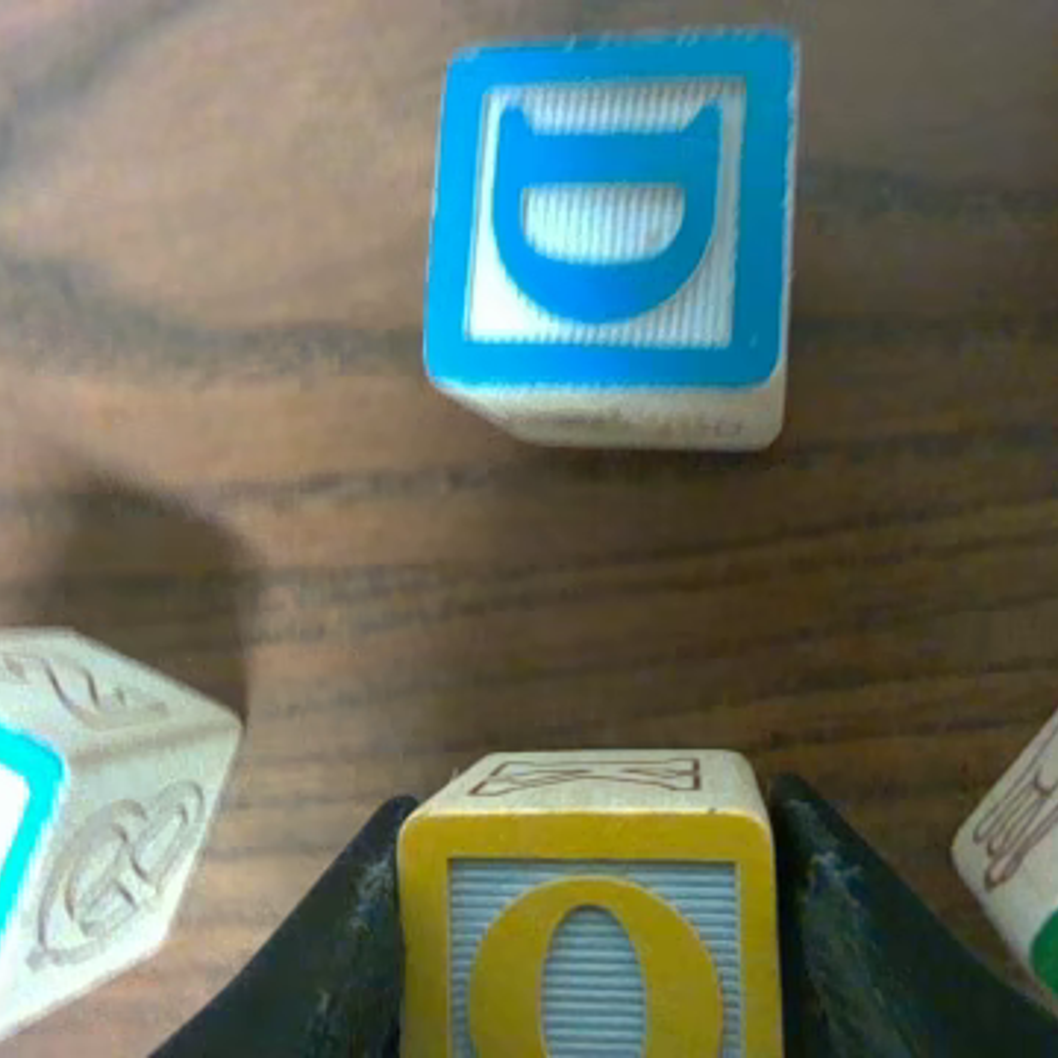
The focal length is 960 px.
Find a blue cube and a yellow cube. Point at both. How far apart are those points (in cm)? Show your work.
Blue cube: pixel (612, 216), depth ~ 7.8 cm
Yellow cube: pixel (586, 856), depth ~ 7.6 cm
Gap in the image plane ~ 5.2 cm
Depth gap = 7.8 - 7.6 = 0.2 cm
Straight-line distance = sqrt(gap in the image plane**2 + depth gap**2) = sqrt(5.2**2 + 0.2**2) = 5.2 cm
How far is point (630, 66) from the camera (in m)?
0.079
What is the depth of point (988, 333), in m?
0.101
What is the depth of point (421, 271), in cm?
11.5
